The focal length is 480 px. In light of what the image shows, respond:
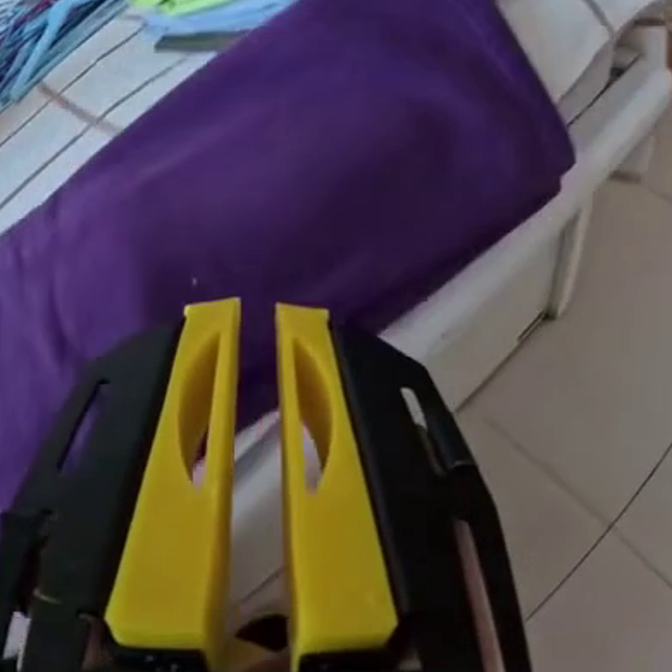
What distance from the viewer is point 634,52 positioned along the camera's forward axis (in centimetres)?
44.9

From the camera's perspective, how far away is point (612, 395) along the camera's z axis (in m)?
0.745

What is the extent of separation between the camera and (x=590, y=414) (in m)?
0.740

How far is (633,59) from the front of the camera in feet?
1.467

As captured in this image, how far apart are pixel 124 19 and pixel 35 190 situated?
444 mm

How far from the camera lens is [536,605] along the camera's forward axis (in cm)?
61.3

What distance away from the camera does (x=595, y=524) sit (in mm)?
652

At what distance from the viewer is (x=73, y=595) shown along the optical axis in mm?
55

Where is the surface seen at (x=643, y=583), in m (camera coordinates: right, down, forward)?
(0.468, 0.346, 0.588)

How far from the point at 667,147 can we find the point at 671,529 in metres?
0.860

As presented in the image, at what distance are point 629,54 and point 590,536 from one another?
0.638 m

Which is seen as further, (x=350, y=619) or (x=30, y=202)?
(x=30, y=202)

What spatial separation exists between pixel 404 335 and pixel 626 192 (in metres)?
0.901

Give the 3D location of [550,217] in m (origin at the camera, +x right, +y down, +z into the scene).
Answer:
(0.179, -0.098, 0.382)

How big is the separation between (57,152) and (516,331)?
685 millimetres

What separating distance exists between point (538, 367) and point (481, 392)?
4.29 inches

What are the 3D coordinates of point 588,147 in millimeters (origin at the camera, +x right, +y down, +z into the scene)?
(229, -169, 395)

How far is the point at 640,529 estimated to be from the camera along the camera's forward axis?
62.9 cm

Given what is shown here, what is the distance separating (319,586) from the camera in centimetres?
6.3
